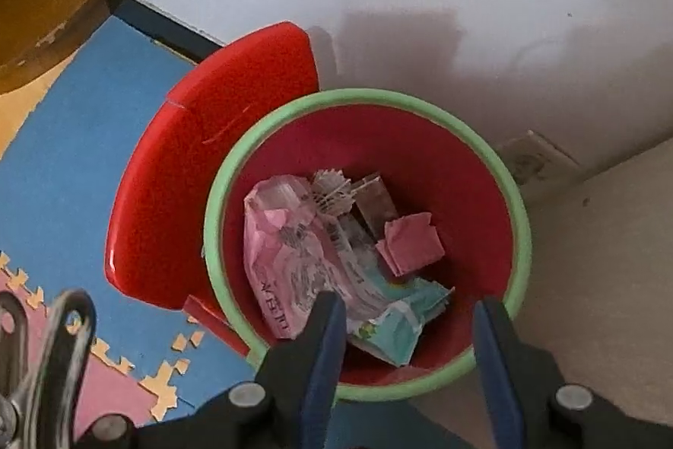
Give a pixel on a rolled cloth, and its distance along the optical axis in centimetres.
No rolled cloth in view, so I can't say.

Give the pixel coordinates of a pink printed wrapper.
289,255

